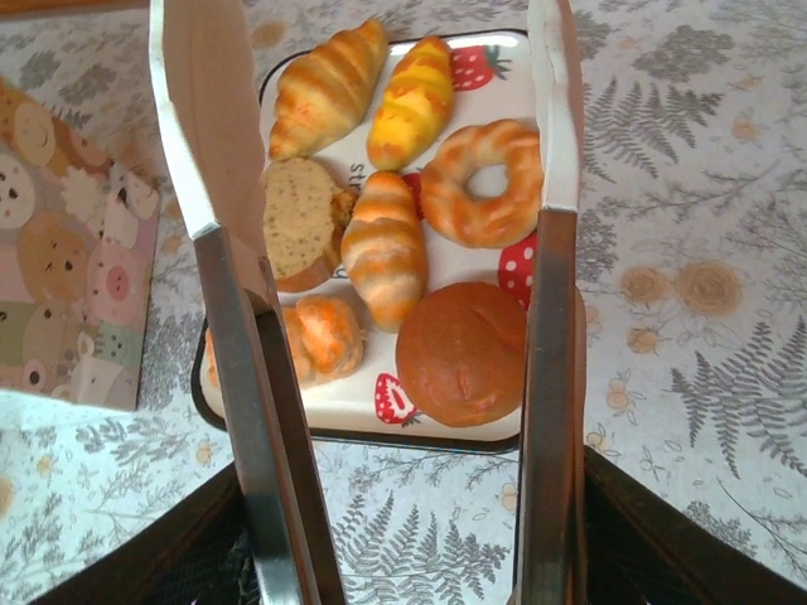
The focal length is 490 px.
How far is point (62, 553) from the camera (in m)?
0.364
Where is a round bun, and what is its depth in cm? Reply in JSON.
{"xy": [460, 349], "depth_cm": 29.5}
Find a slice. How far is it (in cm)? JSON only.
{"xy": [307, 213], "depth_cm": 38.9}
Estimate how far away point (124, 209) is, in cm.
41.7
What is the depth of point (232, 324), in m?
0.081
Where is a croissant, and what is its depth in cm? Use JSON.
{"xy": [325, 87], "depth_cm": 39.7}
